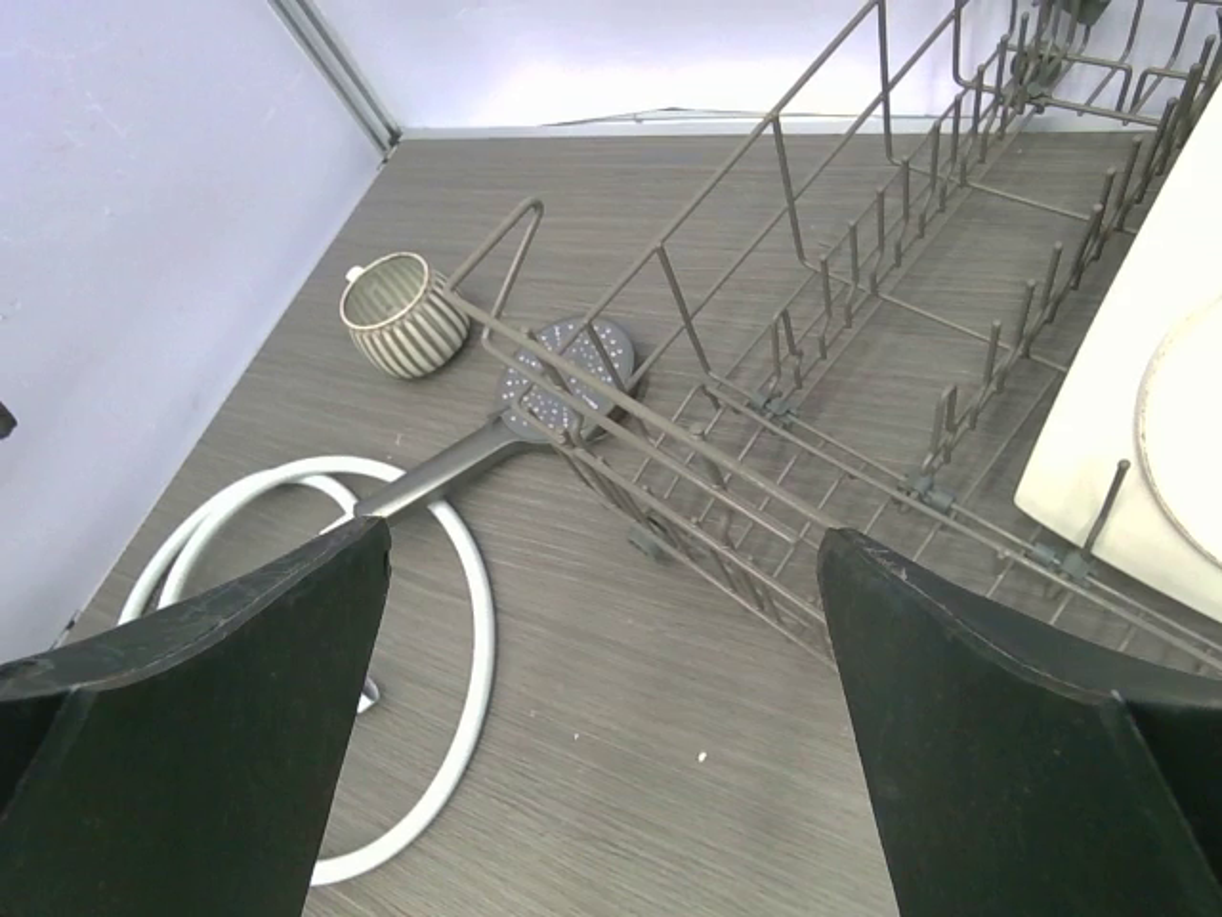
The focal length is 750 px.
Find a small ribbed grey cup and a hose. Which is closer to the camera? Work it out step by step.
Small ribbed grey cup: at (405, 316), depth ≈ 59.8 cm
Hose: at (482, 640), depth ≈ 50.3 cm
Compare the depths: 50.3 < 59.8
Closer to the camera: hose
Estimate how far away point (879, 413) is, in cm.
49.0
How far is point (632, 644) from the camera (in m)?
0.474
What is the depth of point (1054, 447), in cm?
35.8
